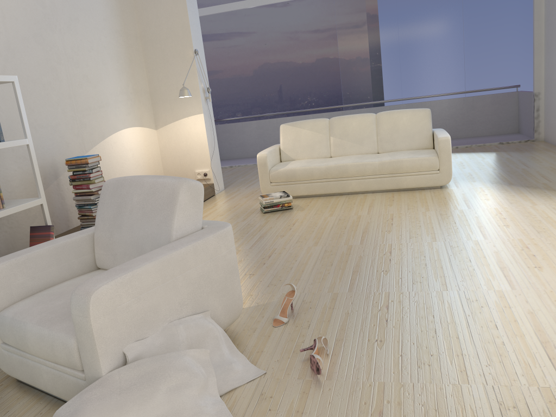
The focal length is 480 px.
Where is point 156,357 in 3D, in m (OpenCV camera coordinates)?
(-0.47, 0.57, 1.85)

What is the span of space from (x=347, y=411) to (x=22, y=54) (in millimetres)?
4103

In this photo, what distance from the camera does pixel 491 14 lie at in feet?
24.5

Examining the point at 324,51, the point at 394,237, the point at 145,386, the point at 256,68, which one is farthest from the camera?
the point at 324,51

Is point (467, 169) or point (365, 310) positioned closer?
point (365, 310)

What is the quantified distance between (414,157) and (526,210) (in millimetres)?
1437

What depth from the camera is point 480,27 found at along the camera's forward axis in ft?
24.8

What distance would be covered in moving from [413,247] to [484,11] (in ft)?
18.6

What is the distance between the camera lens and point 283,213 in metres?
5.02

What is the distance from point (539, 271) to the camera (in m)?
2.82

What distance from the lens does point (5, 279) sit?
226 centimetres

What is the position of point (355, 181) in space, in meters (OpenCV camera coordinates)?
(0.87, -0.30, 5.43)

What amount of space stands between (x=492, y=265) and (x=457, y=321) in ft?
2.63

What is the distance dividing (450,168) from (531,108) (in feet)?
11.6

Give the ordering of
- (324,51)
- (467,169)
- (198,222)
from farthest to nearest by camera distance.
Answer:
(324,51), (467,169), (198,222)

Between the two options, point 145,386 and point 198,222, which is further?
point 198,222

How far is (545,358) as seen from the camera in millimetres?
1978

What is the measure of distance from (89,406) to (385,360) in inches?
47.2

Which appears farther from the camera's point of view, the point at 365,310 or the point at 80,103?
the point at 80,103

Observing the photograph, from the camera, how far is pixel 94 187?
14.6 ft

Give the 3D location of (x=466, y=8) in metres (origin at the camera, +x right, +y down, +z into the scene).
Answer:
(2.95, -3.13, 7.54)

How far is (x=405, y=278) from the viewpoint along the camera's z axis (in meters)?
2.96

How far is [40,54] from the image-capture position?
447 cm
